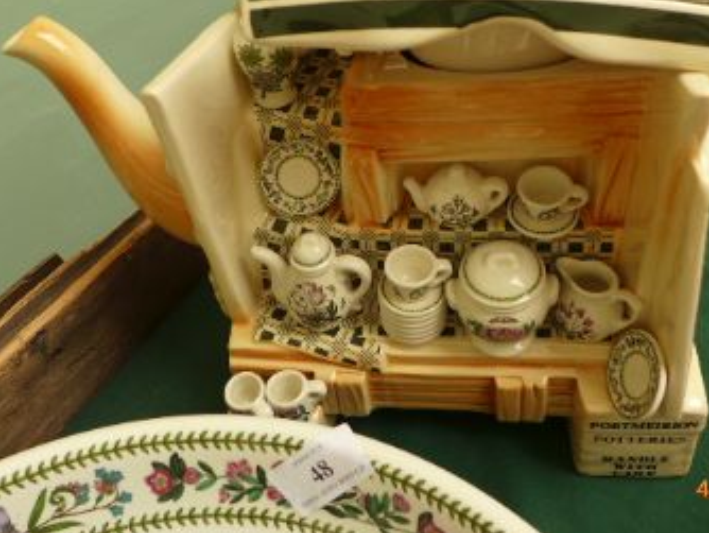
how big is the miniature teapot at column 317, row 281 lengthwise About 3.5 cm
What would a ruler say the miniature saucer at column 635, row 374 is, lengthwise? About 2.5 cm
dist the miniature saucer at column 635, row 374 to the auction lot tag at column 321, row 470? About 9.9 cm
